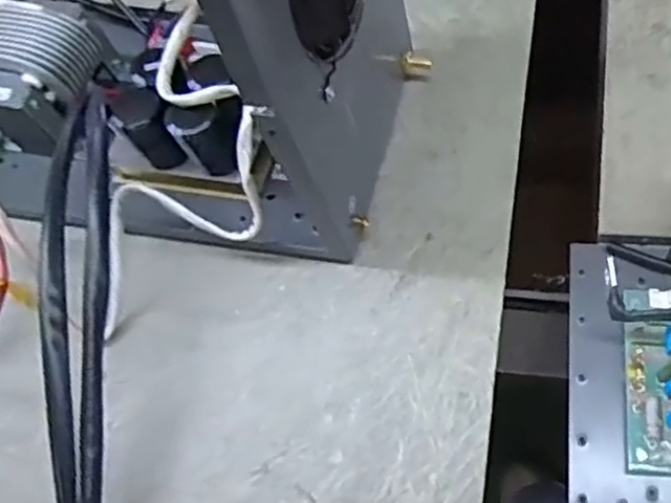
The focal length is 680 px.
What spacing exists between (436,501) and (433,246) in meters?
0.176

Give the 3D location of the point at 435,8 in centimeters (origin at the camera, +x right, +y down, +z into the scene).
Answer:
(9.1, -21.9, 60.1)

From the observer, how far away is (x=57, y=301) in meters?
0.464

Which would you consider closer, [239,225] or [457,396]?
[457,396]

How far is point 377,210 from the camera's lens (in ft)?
1.721

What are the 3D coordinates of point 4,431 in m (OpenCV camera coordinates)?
(-0.202, 0.115, 0.521)

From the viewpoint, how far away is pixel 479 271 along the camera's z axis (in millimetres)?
484

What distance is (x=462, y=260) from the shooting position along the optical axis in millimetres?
491

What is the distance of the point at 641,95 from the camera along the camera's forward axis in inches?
20.15

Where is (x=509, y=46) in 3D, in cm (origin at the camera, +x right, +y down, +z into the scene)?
(14.9, -17.7, 56.1)

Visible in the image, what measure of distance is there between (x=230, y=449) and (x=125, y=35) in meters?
0.372

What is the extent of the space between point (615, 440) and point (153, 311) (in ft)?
1.078

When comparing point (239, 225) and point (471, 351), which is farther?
point (239, 225)

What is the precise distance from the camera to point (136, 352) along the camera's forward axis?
1.697 ft

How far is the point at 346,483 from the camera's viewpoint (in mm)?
445

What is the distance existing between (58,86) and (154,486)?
29.3 cm

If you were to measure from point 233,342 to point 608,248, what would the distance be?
0.269 metres

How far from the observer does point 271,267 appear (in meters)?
0.523

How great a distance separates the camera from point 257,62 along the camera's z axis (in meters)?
0.326
